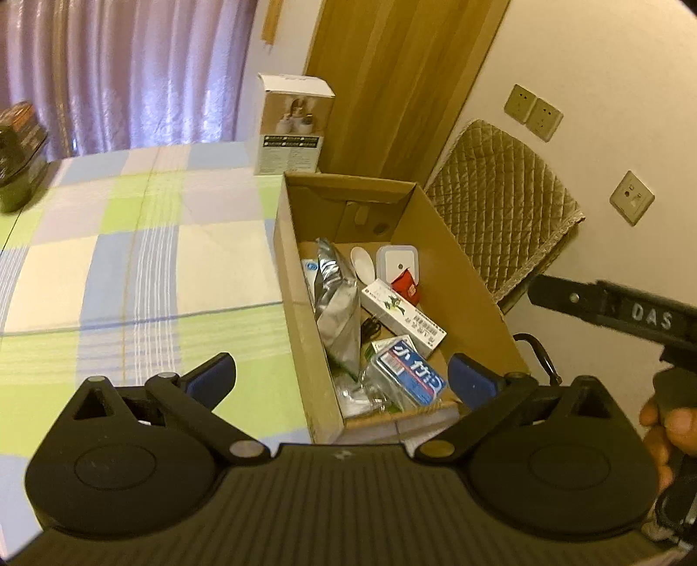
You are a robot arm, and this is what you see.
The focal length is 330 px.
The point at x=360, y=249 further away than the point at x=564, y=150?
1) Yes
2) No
2) No
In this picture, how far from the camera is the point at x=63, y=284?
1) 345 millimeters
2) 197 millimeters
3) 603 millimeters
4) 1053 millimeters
1) 345 millimeters
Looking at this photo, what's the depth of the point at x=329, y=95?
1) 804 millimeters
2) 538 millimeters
2) 538 millimeters
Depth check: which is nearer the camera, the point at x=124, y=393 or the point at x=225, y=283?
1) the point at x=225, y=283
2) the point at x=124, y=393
2) the point at x=124, y=393
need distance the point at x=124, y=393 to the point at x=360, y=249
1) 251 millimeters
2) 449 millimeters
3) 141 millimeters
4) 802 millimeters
2) 449 millimeters
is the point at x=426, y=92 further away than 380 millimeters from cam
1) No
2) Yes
2) Yes
